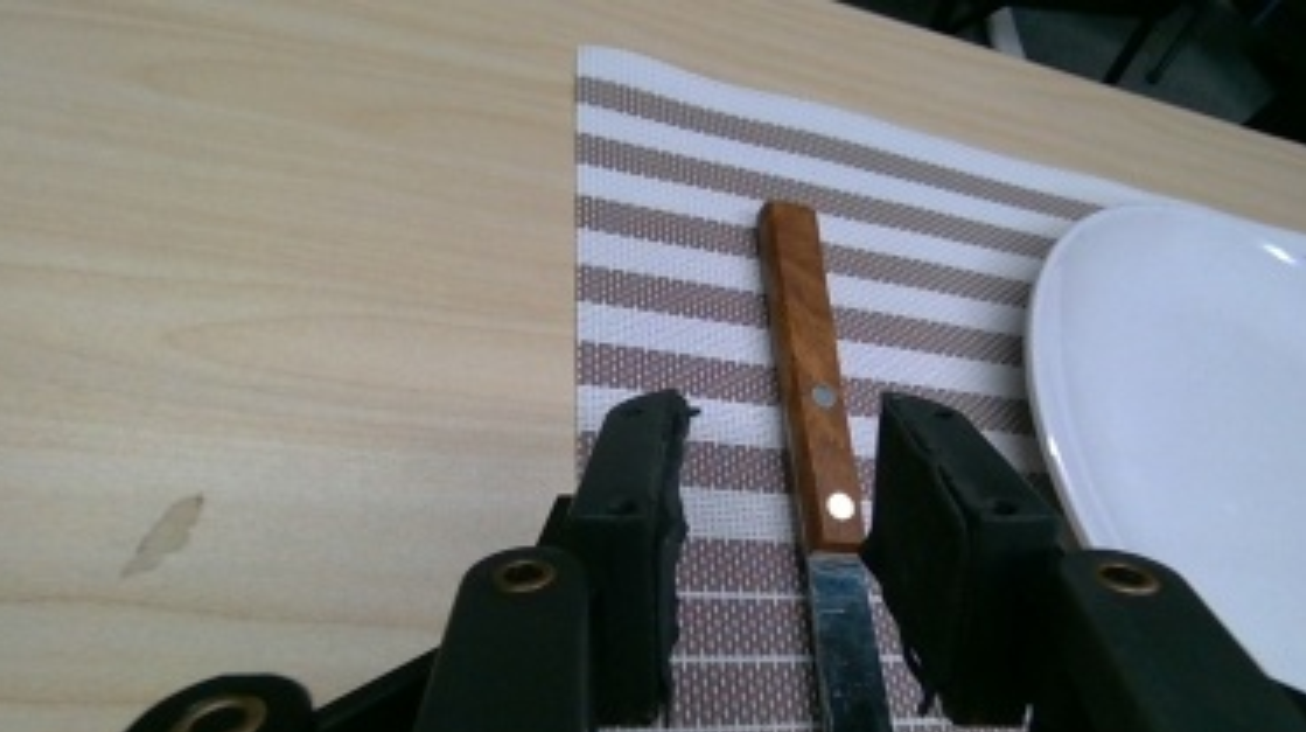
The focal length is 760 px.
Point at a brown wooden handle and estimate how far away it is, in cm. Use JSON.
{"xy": [803, 327], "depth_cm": 18.3}
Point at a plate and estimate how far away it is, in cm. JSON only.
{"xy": [1244, 411], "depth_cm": 23.3}
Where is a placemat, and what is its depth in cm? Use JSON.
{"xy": [947, 215], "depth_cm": 24.1}
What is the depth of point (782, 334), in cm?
18.4
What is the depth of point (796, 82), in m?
0.249
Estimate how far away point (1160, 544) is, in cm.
19.3
